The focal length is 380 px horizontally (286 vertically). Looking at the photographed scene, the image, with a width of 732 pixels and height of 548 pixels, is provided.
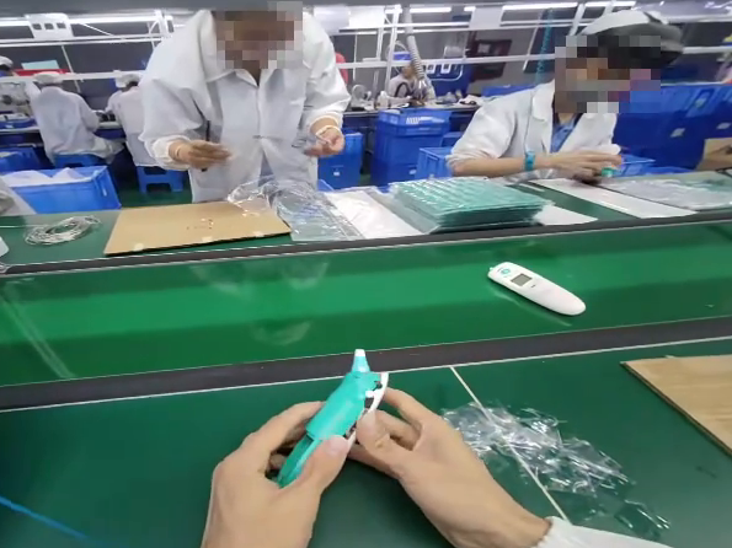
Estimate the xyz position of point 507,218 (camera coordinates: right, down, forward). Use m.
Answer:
(0.263, -0.144, 0.818)

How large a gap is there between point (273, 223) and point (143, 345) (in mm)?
722

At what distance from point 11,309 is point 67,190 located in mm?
1366

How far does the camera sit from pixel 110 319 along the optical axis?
3.329ft

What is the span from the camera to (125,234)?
0.705m

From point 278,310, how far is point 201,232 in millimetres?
568

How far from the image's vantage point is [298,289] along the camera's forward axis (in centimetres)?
127.9

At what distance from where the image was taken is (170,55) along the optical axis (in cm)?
71.8

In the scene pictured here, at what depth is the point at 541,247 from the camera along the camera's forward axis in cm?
137.7

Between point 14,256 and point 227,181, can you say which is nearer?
point 14,256

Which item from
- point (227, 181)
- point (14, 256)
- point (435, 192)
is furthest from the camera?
point (227, 181)

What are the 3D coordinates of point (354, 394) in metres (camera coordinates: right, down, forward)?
(-0.011, 0.124, 0.305)

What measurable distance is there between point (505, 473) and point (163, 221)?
2.595 feet

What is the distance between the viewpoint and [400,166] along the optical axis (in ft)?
10.200

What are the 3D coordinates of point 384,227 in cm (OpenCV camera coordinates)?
(3.4, -13.3, 85.2)

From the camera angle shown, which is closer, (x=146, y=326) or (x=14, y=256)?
(x=14, y=256)

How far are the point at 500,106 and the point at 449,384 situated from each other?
113.2 cm

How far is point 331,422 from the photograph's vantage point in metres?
0.291

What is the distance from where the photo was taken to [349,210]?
952mm

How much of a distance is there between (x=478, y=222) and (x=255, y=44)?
2.069 feet

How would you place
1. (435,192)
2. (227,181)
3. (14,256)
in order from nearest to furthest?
(14,256) → (435,192) → (227,181)

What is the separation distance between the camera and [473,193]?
0.877 m
